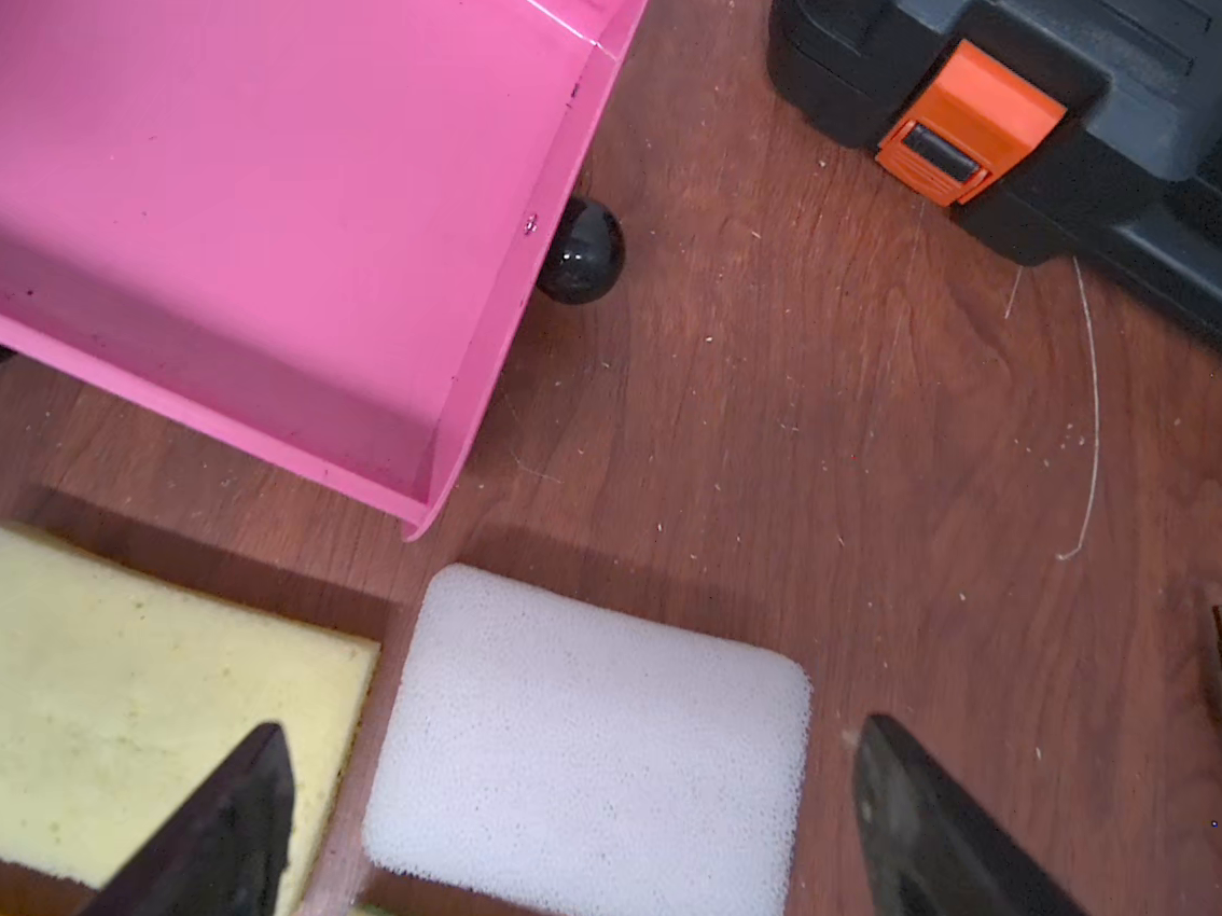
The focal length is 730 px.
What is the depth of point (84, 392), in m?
0.231
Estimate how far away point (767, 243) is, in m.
0.269
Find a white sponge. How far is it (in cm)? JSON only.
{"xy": [596, 746], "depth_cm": 19.8}
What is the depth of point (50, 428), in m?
0.227
